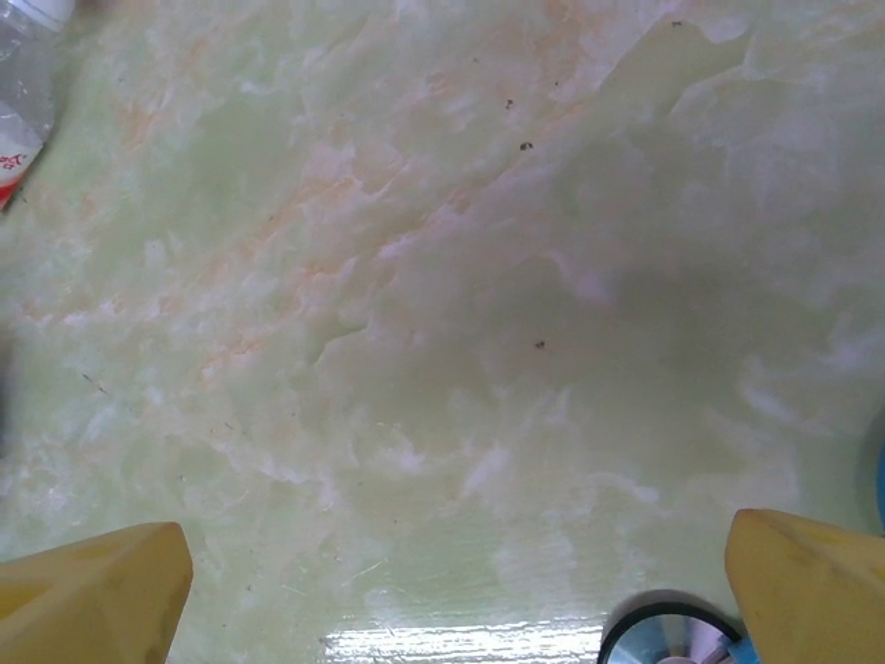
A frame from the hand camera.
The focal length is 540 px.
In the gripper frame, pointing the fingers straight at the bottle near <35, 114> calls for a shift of 0.22 meters left and 0.06 meters up.
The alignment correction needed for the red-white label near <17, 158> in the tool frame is 0.22 meters left and 0.04 meters up.
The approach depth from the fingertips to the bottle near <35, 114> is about 0.24 meters.
